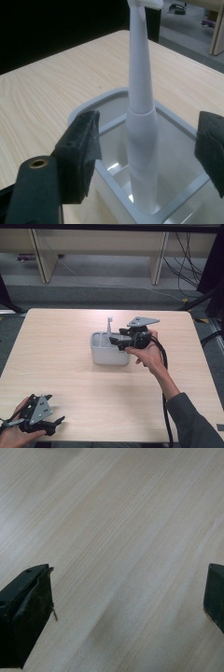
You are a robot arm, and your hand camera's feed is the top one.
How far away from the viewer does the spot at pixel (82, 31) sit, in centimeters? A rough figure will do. 64 centimeters.
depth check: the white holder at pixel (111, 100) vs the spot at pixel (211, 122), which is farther The white holder at pixel (111, 100).
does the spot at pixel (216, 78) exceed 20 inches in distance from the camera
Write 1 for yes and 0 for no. 0
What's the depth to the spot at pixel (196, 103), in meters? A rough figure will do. 0.33 meters.
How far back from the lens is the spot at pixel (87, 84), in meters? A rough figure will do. 0.39 meters.
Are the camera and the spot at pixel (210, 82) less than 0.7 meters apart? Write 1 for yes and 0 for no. 1
